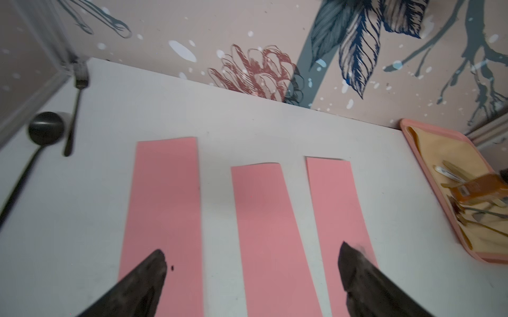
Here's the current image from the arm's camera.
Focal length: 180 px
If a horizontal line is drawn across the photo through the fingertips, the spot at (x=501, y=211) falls above it.
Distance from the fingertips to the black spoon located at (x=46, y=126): 39.8 cm.
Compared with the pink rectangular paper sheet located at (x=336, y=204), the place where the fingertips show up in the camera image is lower.
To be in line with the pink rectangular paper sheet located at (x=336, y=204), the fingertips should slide 16.8 cm to the right.
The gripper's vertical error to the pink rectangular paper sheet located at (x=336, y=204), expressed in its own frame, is 15.8 cm down.
